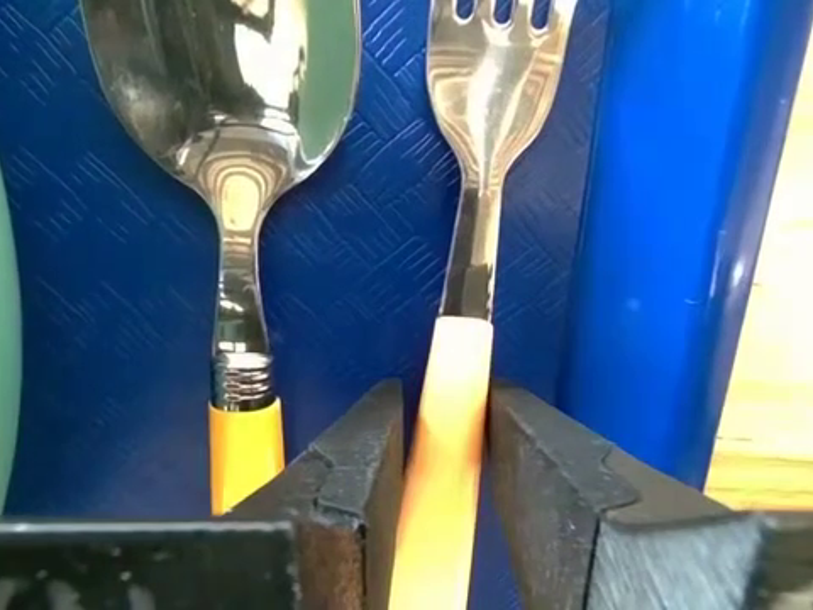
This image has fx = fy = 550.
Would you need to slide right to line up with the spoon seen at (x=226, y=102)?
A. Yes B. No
B

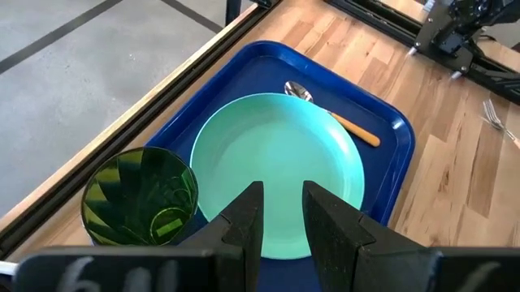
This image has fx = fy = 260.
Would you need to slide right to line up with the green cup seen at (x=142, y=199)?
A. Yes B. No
B

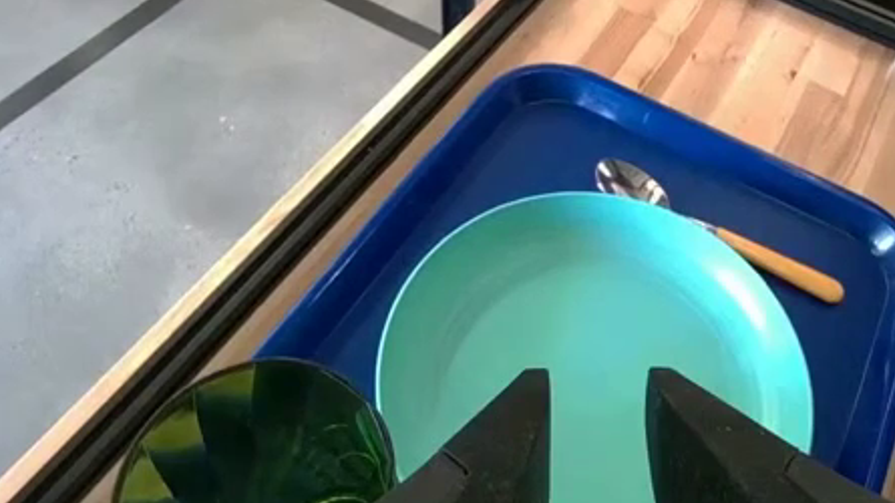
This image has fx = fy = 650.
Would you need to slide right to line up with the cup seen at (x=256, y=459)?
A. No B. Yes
A

